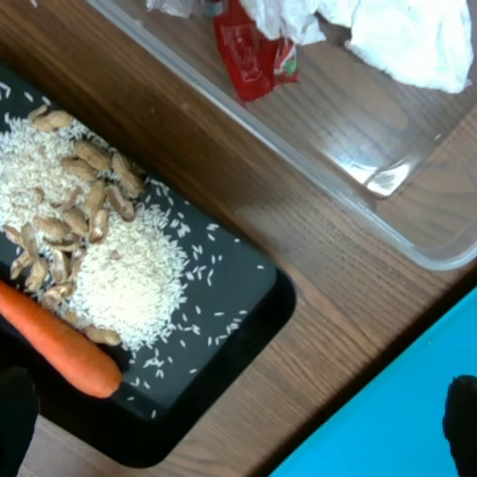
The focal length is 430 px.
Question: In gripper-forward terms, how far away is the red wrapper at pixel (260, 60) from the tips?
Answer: Approximately 17.9 centimetres.

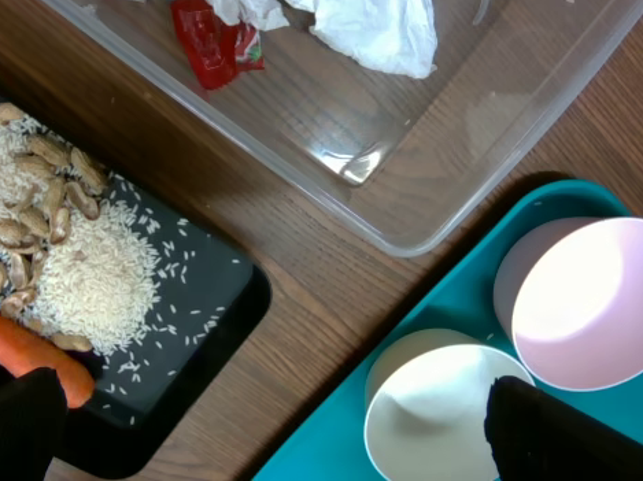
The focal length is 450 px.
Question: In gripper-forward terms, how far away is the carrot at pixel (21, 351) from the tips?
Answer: Approximately 15.4 centimetres.

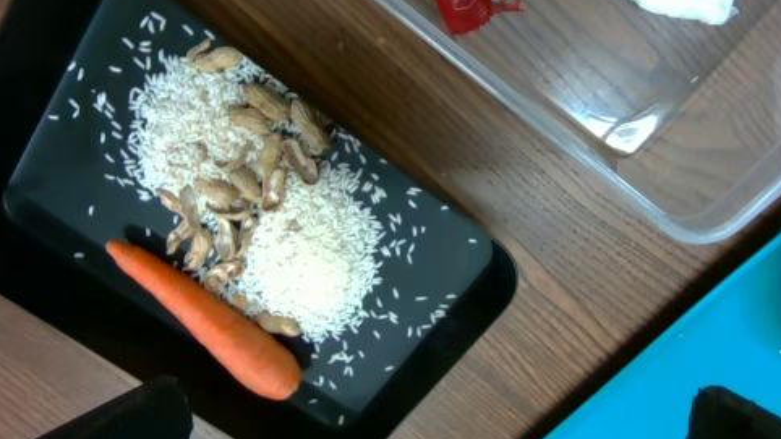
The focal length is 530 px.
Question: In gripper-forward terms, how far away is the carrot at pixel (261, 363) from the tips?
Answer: Approximately 16.6 centimetres.

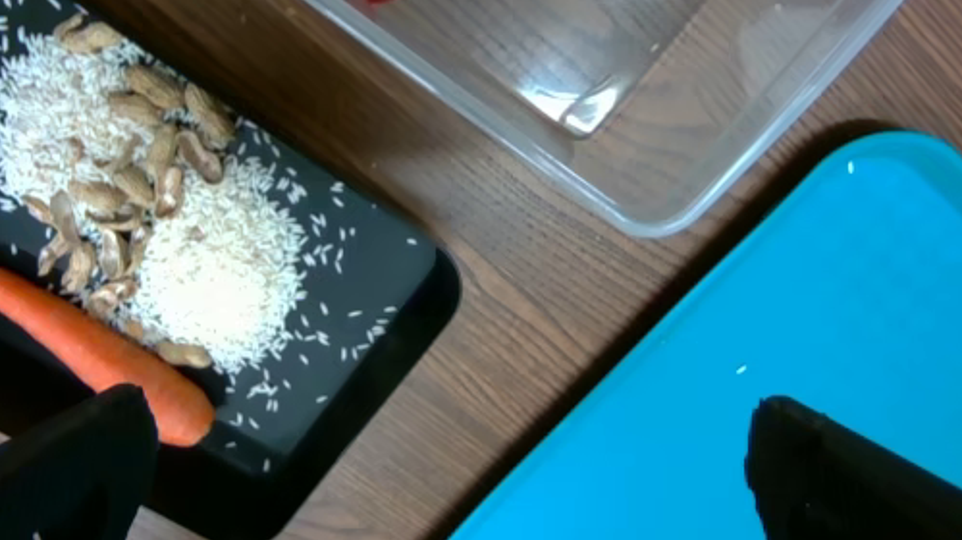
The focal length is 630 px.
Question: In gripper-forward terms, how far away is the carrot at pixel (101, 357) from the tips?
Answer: Approximately 15.8 centimetres.

